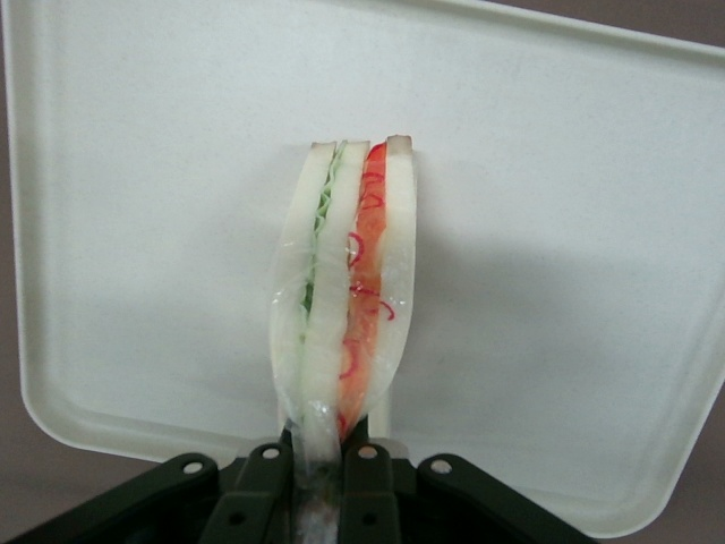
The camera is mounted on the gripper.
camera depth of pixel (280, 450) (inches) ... 5
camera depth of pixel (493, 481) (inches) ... 4
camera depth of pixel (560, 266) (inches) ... 9
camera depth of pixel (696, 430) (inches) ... 10
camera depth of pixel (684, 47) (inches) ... 8
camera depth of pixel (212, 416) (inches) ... 10
